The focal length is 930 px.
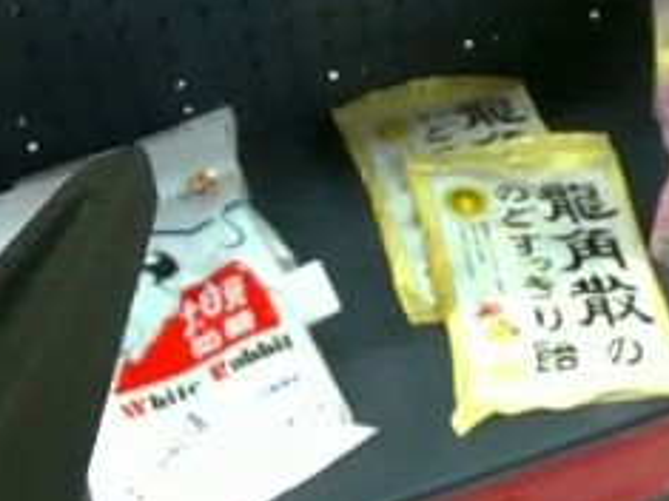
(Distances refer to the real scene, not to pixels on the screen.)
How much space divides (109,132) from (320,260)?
16.1 cm

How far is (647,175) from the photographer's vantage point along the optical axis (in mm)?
584

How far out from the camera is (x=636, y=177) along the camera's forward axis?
0.583 m

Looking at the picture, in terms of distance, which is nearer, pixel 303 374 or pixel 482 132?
pixel 303 374

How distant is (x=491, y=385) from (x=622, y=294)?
0.095 m

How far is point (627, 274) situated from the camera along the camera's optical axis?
0.515 m

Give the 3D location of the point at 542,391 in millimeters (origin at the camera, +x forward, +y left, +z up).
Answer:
(478, -107, -73)

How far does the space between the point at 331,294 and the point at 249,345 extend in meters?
0.061

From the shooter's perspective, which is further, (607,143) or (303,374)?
(607,143)

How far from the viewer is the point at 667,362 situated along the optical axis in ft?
1.602

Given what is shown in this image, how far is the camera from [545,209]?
547 millimetres

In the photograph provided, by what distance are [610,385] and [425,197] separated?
0.511 ft

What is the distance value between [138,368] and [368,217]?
0.176m

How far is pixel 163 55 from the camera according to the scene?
582mm

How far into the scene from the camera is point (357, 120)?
0.624 metres

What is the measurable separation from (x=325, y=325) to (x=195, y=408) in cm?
9.5

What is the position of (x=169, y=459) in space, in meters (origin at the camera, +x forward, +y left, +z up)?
(0.465, 0.078, -0.100)

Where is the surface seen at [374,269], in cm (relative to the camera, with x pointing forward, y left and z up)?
(55.7, -2.4, -1.2)

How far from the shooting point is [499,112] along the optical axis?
611 millimetres

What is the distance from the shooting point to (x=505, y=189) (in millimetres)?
557
